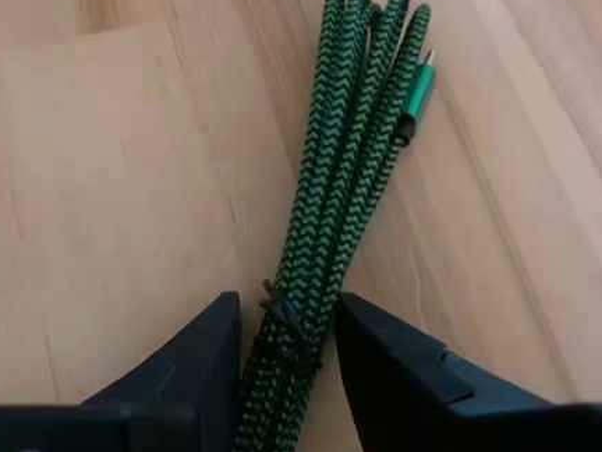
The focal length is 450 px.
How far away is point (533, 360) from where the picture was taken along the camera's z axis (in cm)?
12.4

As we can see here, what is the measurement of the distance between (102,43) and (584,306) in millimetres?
152

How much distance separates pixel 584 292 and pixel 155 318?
11.5cm

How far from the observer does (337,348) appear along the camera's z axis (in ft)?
0.34

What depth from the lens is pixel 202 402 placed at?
0.06 meters

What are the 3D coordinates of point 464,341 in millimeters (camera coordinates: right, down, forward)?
(42, 30, 122)

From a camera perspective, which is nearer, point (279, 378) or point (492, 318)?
point (279, 378)

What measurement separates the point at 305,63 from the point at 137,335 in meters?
0.09

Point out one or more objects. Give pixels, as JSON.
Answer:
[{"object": "green cable", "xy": [337, 216]}]

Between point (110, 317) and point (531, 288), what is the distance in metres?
0.11

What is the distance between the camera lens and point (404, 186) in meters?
0.13

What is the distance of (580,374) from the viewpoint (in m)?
0.12

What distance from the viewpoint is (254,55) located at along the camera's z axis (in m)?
0.13

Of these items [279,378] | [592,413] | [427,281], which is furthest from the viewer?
[427,281]

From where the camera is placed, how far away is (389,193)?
128 millimetres

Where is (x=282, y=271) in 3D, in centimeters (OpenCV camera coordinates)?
(-0.5, 1.1, 11.0)

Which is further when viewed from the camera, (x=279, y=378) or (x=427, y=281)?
(x=427, y=281)

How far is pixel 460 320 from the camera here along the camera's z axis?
0.12 m
